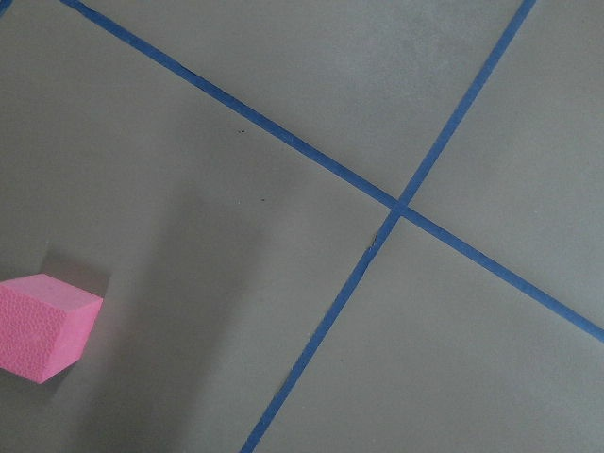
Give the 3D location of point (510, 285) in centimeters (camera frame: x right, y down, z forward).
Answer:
(19.0, 5.6, 40.2)

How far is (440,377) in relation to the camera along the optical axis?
402mm

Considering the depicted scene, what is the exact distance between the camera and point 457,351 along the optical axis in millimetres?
402

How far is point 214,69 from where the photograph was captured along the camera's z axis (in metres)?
0.39

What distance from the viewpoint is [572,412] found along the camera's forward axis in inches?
15.93

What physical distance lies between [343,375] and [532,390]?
17.7 cm

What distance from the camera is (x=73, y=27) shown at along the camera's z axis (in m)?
0.39

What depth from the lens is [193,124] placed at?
39.4cm

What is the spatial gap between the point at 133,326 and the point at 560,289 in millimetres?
392

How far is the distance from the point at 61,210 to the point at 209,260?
13.9 cm

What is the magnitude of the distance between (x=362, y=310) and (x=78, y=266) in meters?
0.26

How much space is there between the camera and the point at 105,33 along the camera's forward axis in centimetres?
39.1

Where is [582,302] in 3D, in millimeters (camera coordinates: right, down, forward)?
(259, 72, 403)

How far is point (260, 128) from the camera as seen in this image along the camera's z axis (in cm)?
39.5

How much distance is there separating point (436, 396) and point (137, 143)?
0.36m

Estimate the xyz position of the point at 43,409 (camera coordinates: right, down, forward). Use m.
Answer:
(-0.235, 0.167, 0.394)

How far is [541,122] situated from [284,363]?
32.3cm

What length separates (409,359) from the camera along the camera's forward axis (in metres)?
0.40
